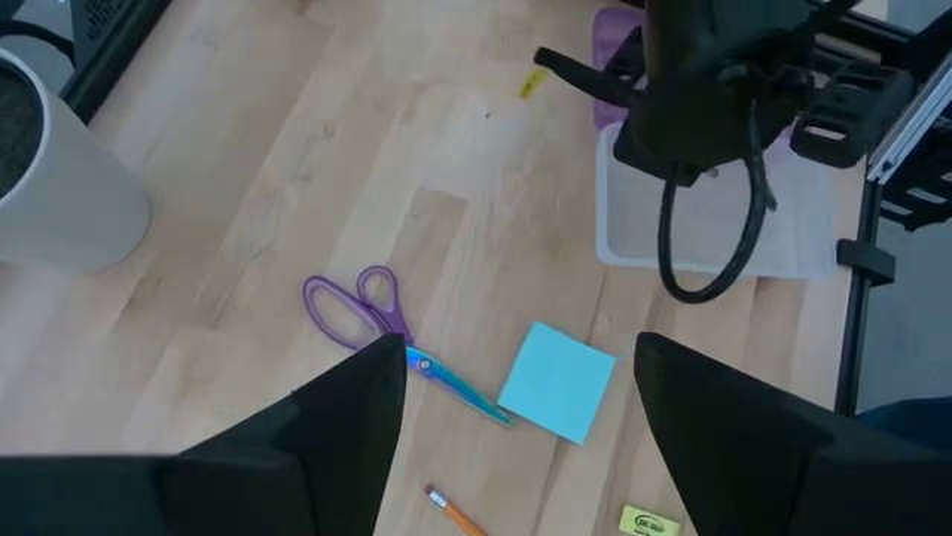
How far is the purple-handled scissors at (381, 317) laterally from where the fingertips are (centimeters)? Estimate: 9.4 centimeters to the left.
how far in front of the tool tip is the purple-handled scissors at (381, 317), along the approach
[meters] It's 0.270 meters.
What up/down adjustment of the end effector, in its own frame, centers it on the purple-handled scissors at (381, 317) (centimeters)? Move 11.8 centimeters down.
